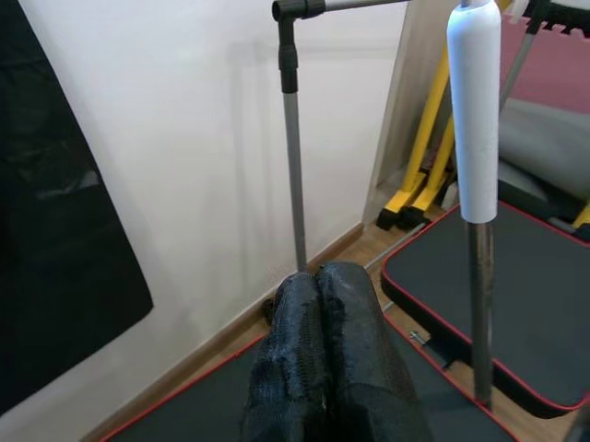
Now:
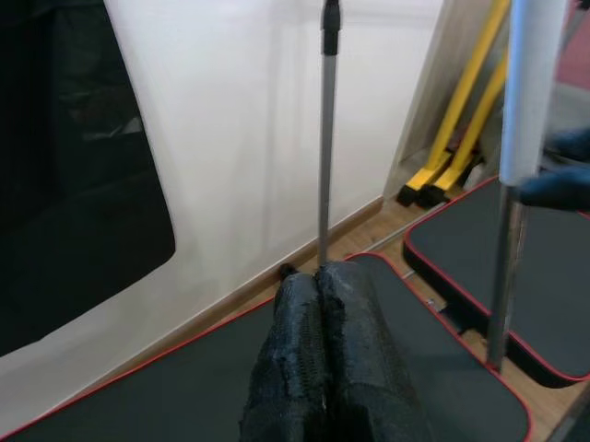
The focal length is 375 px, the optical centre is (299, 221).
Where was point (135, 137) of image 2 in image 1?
[93, 190]
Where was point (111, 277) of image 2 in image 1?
[77, 337]
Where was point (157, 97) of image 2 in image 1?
[115, 147]
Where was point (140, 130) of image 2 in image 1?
[98, 182]
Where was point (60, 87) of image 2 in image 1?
[6, 148]
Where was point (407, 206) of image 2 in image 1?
[388, 229]
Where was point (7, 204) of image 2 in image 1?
out of view
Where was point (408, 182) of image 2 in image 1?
[387, 205]
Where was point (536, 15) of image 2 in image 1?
[470, 59]
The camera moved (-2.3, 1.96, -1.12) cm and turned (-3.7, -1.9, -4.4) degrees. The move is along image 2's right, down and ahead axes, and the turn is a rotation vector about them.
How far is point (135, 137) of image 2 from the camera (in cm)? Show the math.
In image 1: (93, 190)
Lens distortion: small
Without the rotation = (93, 190) rotated by (3.7, 1.9, 4.4) degrees = (111, 151)
Shift in x = 111 - 135 = -24 px
Pixels from centre = 111 - 299 = -188 px
Depth = (focal length · move right - pixels from centre · move ahead) / shift = (375 · (-2.3) - (-188) · (-1.12)) / (-24) = (-862.5 - 210.56) / (-24) = -1073.06 / (-24) = 44.7 cm
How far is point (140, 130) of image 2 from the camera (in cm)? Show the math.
In image 1: (98, 182)
Lens distortion: small
Without the rotation = (98, 182) rotated by (3.7, 1.9, 4.4) degrees = (116, 143)
Shift in x = 116 - 140 = -24 px
Pixels from centre = 116 - 299 = -183 px
Depth = (focal length · move right - pixels from centre · move ahead) / shift = (375 · (-2.3) - (-183) · (-1.12)) / (-24) = (-862.5 - 204.96) / (-24) = -1067.46 / (-24) = 44.5 cm
